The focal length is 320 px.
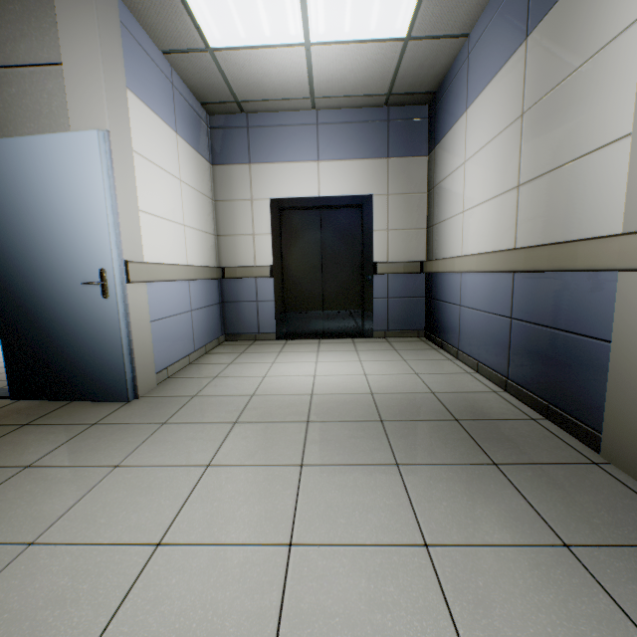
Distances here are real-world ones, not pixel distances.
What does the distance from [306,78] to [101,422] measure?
412 cm

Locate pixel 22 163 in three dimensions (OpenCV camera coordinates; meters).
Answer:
(-2.19, -1.14, 2.35)

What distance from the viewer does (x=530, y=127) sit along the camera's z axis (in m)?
2.23

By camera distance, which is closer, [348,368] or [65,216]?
[65,216]

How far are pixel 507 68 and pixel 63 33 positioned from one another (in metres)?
3.35

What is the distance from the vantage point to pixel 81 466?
173 cm

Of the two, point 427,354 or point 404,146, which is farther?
point 404,146

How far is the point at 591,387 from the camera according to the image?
1761 millimetres

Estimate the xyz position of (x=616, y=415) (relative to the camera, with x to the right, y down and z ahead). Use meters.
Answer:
(1.48, 0.48, 1.58)

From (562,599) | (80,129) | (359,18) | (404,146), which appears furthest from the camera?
(404,146)

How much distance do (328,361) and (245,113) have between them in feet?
12.2

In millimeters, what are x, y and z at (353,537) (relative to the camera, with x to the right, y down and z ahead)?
(134, 834, 1210)

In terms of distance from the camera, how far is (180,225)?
3.61 metres

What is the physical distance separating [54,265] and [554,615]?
132 inches

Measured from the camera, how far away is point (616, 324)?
1570mm

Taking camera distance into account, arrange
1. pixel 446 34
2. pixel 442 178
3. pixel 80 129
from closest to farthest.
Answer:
pixel 80 129 < pixel 446 34 < pixel 442 178

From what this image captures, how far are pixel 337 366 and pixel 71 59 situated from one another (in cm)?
336

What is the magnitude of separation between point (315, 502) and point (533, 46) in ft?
10.4

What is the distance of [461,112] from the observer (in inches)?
133

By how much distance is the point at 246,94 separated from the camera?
4.05 meters

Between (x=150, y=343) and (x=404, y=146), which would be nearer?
(x=150, y=343)

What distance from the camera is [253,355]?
4.02 metres

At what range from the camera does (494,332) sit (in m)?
2.80
